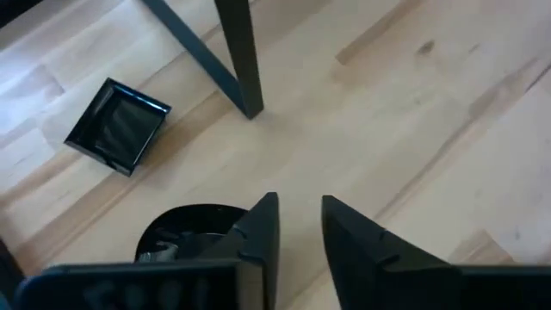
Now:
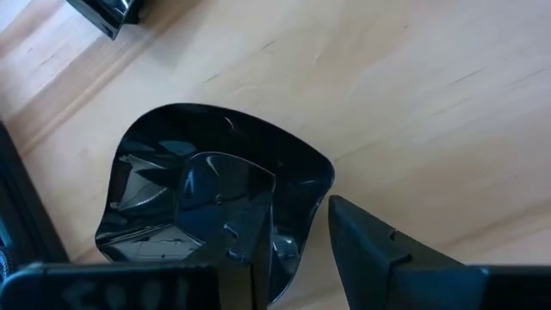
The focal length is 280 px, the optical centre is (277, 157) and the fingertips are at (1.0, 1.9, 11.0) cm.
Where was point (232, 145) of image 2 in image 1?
[218, 225]
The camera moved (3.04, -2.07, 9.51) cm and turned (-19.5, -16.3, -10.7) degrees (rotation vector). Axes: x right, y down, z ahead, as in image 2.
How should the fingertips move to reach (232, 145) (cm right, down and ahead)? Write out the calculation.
Match in image 1: (218, 225)
Lens distortion: small
Corrected for the turn = (218, 225) rotated by (19.5, 16.3, 10.7) degrees = (297, 124)
Disparity in x = 297 − 232 = 65 px
Pixels from centre = 297 − 277 = 20 px
Depth = (focal length × move right − pixels from centre × move ahead) ÷ disparity = (280 × 3.04 − 20 × 9.51) ÷ 65 = (851.2 − 190.2) ÷ 65 = 661 ÷ 65 = 10.2 cm
Right of the camera = (x − centre x) × depth ÷ focal length = (232 − 277) × 10.2 ÷ 280 = -1.6 cm
Down from the camera = (y − centre y) × depth ÷ focal length = (145 − 157) × 10.2 ÷ 280 = -0.4 cm
From the fingertips = (right, down, depth) − fingertips = (-1.6, -0.4, 10.2) − (1.0, 1.9, 11.0) = (-2.6, -2.3, -0.8) cm
If I closed now, would that point be between the fingertips? no
